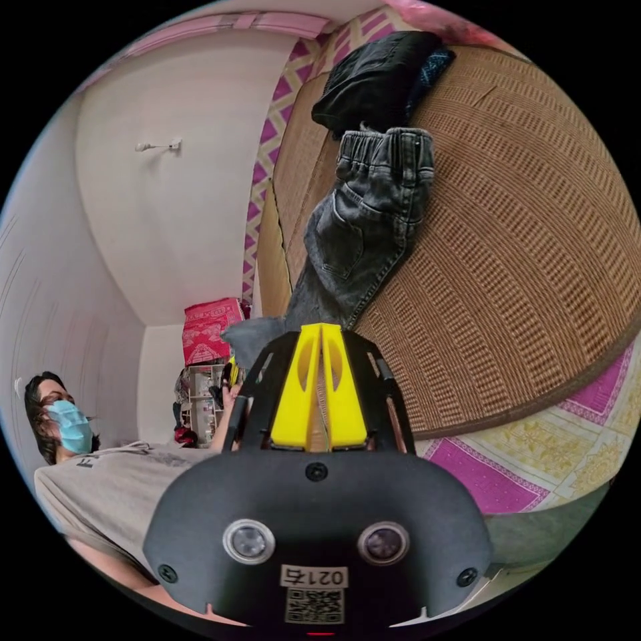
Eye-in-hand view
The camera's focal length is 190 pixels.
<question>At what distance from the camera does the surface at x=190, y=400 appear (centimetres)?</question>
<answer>Around 248 cm</answer>
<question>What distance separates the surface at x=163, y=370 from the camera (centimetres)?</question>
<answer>Around 253 cm</answer>
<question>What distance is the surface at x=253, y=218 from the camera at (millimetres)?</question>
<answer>Around 1764 mm</answer>
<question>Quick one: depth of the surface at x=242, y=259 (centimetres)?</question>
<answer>Around 224 cm</answer>
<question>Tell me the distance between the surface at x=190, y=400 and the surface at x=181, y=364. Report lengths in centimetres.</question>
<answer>Around 65 cm</answer>
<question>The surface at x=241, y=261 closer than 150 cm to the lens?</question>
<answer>No</answer>
